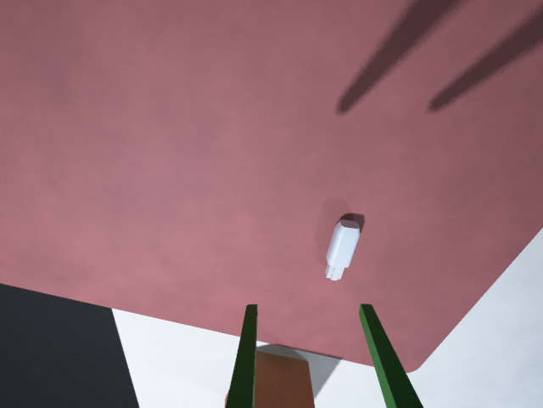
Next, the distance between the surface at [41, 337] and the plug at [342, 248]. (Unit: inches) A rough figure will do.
70
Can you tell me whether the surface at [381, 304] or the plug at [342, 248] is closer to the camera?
plug at [342, 248]
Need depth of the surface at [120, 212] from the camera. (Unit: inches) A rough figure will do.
10
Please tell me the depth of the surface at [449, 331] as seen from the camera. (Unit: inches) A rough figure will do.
13
